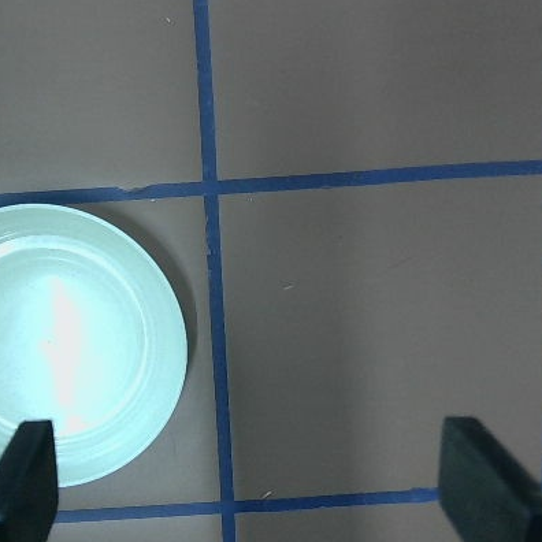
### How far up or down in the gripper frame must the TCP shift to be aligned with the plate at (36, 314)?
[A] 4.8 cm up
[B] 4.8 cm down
B

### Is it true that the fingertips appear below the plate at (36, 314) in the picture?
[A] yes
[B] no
A

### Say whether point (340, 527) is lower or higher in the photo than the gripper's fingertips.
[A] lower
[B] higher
A

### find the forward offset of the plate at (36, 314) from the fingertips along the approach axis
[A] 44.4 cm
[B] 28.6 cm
B

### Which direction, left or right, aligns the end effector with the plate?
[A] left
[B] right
A

